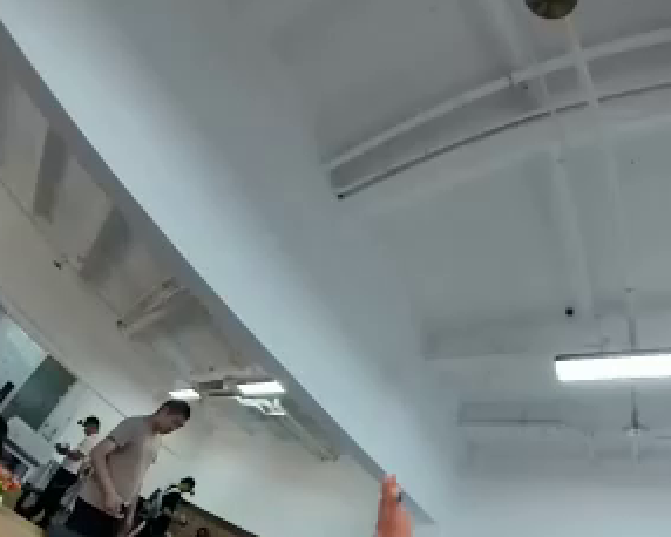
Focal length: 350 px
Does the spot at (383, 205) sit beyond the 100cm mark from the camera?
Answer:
yes
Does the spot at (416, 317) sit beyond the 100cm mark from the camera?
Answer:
yes
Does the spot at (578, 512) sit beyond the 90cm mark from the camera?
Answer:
yes
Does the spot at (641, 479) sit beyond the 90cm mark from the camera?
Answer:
yes
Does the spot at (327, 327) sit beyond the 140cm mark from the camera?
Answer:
yes
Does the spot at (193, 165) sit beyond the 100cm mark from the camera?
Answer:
yes
